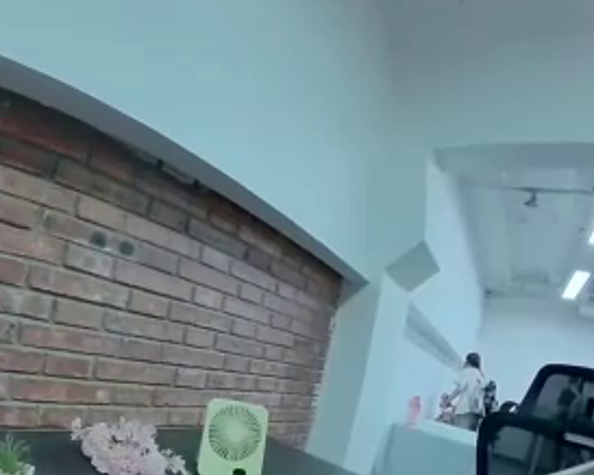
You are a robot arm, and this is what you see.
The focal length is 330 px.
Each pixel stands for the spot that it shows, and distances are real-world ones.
Q1. What's the spatial distance between the spot at pixel [270, 384] and the spot at pixel [427, 343]?
A1. ~213.6 cm

Q2. In three-dimensional space, how far apart are the spot at pixel [244, 338] and the spot at pixel [201, 75]?
A2. ~75.6 cm

Q3. Can you tell me which is farther away, the spot at pixel [90, 218] or the spot at pixel [244, 338]?
A3. the spot at pixel [244, 338]

Q4. the depth at the spot at pixel [201, 75]?
A4. ~79.3 cm

Q5. How much more distant from the viewpoint is the spot at pixel [505, 227] than the spot at pixel [427, 343]?
A5. ~102.9 cm

Q6. Compare the spot at pixel [27, 397] with the spot at pixel [270, 384]: which one is closer to the camera?
A6. the spot at pixel [27, 397]

